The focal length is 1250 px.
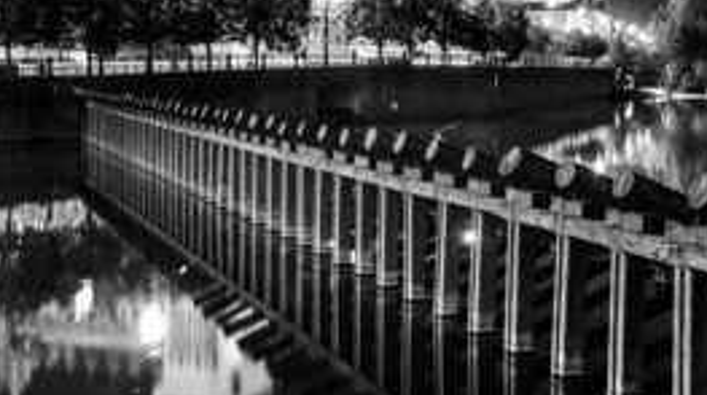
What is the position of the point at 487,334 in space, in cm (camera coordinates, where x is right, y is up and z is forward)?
(224, -228, 2134)

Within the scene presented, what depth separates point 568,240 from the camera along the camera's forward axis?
17062mm

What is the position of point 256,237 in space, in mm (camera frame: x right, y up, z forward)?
(-2554, -1055, 33080)

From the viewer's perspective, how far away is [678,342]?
1488 cm

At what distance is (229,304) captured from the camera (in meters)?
26.8

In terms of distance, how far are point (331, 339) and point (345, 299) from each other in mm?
2592

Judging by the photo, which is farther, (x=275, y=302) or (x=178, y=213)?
(x=178, y=213)

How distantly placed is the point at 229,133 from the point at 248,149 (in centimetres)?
193

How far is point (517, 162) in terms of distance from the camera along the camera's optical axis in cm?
1996

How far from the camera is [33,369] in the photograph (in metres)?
23.1

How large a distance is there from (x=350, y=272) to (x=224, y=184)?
1146cm

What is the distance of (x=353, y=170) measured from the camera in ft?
83.9

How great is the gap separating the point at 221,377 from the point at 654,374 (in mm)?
7163

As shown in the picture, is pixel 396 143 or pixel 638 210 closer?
pixel 638 210

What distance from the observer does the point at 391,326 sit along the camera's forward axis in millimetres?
23195

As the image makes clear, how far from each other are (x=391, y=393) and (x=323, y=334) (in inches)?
150

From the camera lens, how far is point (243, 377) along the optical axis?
70.7 feet

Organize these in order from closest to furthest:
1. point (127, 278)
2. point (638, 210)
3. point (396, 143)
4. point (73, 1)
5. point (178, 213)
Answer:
point (638, 210)
point (396, 143)
point (127, 278)
point (178, 213)
point (73, 1)

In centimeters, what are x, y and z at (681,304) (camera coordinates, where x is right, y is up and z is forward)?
(376, -123, 1472)

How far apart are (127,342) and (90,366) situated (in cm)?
152

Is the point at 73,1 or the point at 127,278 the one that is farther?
the point at 73,1

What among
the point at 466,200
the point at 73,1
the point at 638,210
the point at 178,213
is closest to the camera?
the point at 638,210

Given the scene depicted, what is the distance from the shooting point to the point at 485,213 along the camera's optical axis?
66.0 ft
